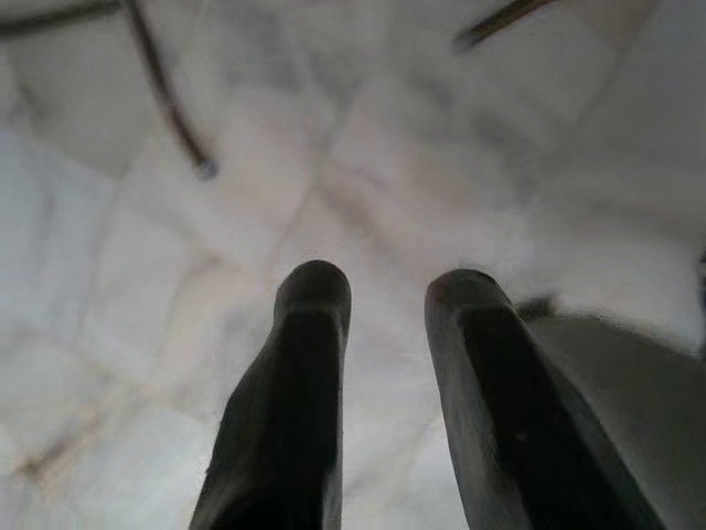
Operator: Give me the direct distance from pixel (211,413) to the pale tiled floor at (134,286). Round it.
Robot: Around 0.23 metres, point to point.
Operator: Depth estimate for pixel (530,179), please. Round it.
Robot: It's about 0.58 metres away.
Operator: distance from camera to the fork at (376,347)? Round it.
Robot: I can't tell, because I don't see any fork.
